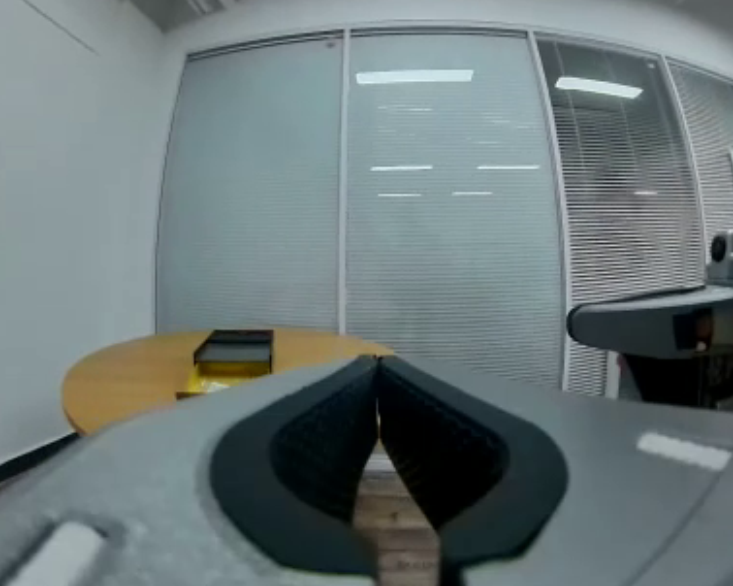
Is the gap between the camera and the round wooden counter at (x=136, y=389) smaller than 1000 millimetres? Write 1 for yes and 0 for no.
1

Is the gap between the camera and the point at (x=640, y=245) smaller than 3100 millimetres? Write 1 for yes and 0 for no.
1

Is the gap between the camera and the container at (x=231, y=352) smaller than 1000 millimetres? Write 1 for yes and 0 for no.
1

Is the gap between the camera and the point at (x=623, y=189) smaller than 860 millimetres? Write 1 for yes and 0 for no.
0

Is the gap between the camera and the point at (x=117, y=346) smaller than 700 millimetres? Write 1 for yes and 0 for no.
0

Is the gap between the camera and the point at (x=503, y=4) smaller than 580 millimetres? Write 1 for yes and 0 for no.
0

